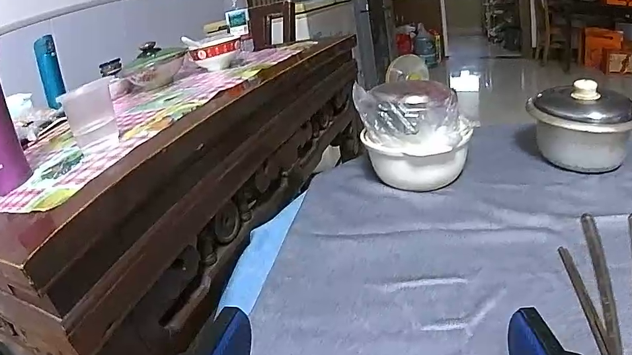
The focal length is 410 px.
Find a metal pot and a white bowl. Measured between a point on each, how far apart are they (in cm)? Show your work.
Metal pot: at (584, 126), depth ≈ 57.4 cm
White bowl: at (400, 171), depth ≈ 61.6 cm
Offset across the image ≈ 30.0 cm
Depth offset = 61.6 - 57.4 = 4.2 cm
Distance = sqrt(offset across the image^2 + depth offset^2) = sqrt(30.0^2 + 4.2^2) = 30.3 cm
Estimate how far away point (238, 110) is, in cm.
51.4
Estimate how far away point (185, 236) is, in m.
0.417
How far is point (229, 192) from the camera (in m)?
0.504
